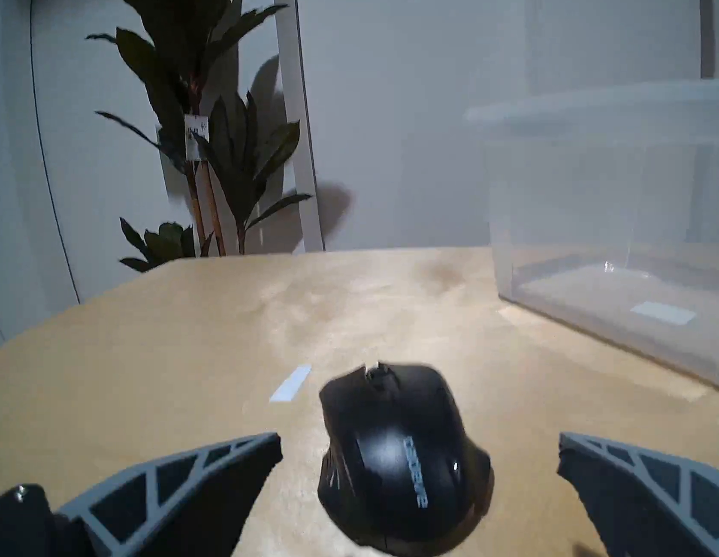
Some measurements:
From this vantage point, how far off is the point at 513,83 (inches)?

53.4 inches

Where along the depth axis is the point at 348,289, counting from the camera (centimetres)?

45.1 centimetres

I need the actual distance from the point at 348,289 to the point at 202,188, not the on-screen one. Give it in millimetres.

1098 millimetres

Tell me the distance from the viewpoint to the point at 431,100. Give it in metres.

1.443 metres

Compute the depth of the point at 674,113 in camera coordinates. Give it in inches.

6.8 inches

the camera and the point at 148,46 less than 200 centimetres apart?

yes

